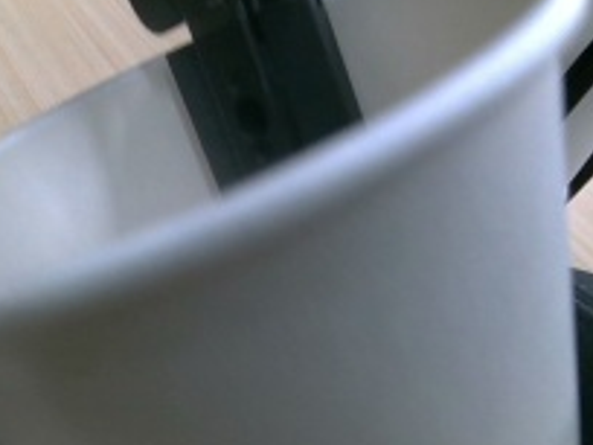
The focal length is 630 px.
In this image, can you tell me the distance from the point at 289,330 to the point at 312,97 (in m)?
0.038

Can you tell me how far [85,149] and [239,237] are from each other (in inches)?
2.03

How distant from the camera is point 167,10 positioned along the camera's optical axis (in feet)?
0.273

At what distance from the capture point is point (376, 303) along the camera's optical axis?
0.047 metres

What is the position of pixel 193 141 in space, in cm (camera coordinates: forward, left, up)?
(9.0, 1.5, 1.2)

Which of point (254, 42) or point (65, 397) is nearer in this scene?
point (65, 397)

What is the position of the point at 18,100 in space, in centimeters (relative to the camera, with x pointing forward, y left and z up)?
(23.6, 10.8, 4.8)

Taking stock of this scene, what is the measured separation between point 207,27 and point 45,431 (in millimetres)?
56

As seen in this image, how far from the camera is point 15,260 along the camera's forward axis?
75 millimetres

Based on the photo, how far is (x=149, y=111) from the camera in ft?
0.288

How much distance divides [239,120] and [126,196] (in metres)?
0.021

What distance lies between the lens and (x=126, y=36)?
0.996 feet

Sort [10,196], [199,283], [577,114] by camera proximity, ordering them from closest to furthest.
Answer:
[199,283] → [10,196] → [577,114]

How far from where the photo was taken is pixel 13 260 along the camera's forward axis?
0.075 metres

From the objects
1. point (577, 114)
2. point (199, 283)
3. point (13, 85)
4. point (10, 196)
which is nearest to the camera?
point (199, 283)

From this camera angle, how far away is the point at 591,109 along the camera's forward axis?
172 mm

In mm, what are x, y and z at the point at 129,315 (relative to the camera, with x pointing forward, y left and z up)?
(42, 11, -6)

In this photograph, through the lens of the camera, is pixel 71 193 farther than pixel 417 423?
Yes

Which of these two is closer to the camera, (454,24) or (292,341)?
(292,341)

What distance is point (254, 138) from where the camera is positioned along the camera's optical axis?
7.7cm

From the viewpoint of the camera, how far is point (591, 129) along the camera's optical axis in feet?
0.590

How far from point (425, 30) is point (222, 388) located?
0.174 ft
